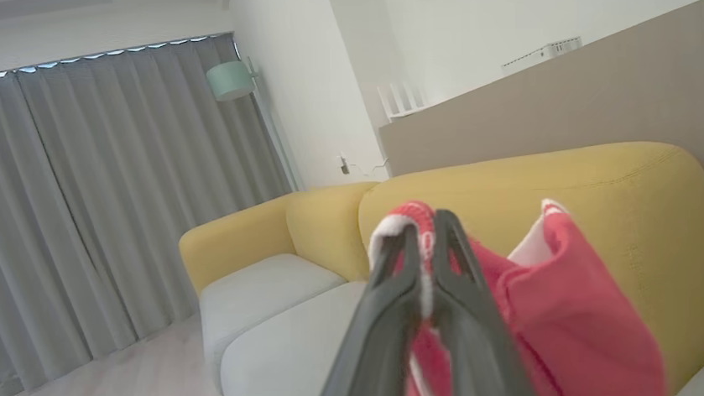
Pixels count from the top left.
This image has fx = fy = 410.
Prompt: Measure the straight-line distance from point <437, 100> to point <475, 99>. Give it in m. Leave out the unit.
Response: 0.61

Prompt: Measure the straight-line distance from point <242, 196> to point <185, 336>. Give it in m. Leave out the unit.
Response: 1.20

Prompt: Measure the straight-line distance from point <444, 67> to point <362, 201>. Give it in m. Leave out the unit.
Response: 0.68

Prompt: Depth check: which is nearer the camera, point <185, 336> or point <437, 100>?
Response: point <437, 100>

Prompt: I'd like the distance from the camera to point <475, 99>. Give it in m. Leave out the unit.
Response: 1.22

